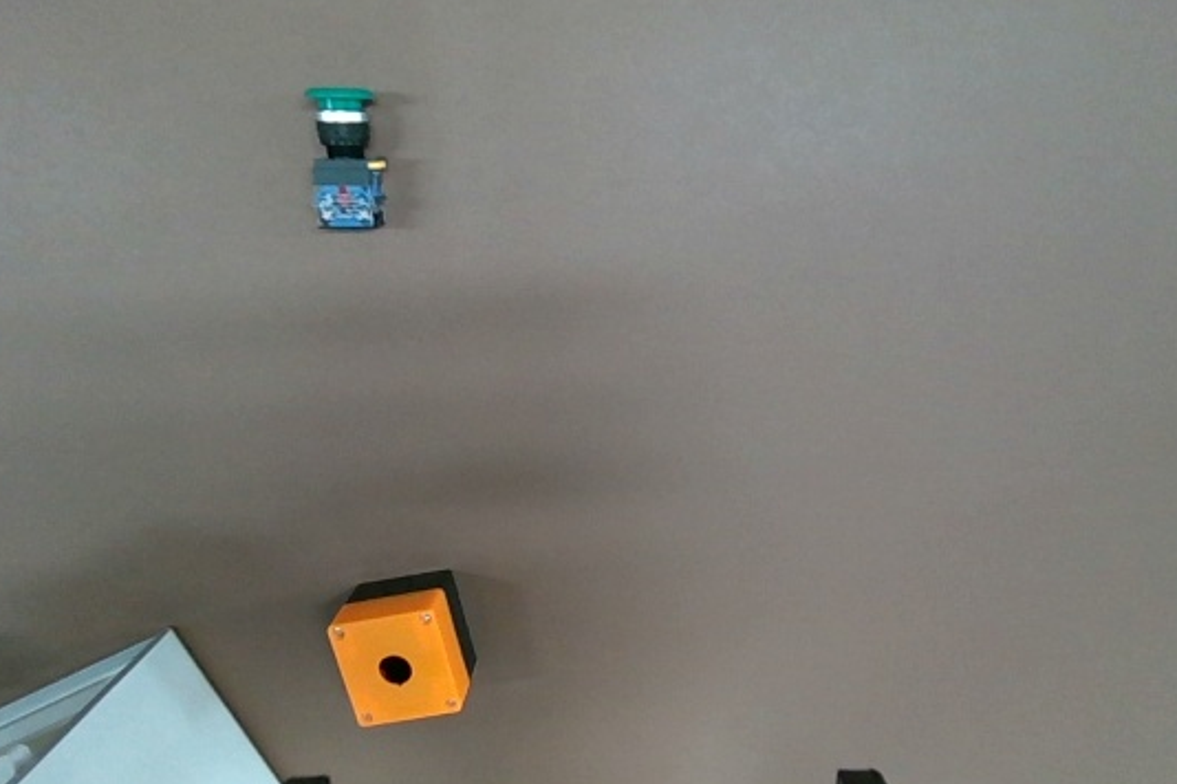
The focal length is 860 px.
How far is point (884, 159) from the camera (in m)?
0.519
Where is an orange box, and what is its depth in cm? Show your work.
Pixel: (400, 633)
Edge pixels: (391, 579), (414, 718)
Apparent span = √((414 − 391)² + (718 − 579)²) = 141 px
Physical span ≈ 9.7 cm
Depth = focal length × physical span ÷ apparent span = 860 × 9.7 ÷ 141 = 59.2 cm
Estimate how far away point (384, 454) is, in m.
0.577
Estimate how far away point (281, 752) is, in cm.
65.1
